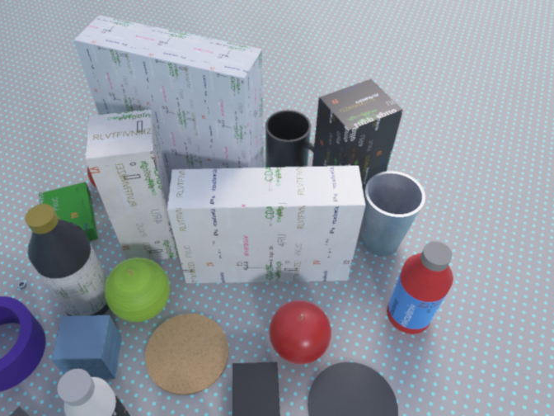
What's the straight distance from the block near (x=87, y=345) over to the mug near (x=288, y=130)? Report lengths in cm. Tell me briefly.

Around 42.9 centimeters.

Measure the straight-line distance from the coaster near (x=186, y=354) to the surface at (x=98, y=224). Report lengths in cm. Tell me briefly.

Around 25.2 centimeters.

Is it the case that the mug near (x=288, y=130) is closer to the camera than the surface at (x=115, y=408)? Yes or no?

no

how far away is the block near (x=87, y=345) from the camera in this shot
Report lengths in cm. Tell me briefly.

Maybe 56.9 centimeters.

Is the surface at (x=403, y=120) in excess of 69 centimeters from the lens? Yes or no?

yes

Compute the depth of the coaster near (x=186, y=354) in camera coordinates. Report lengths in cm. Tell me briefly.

62.7 centimeters from the camera.

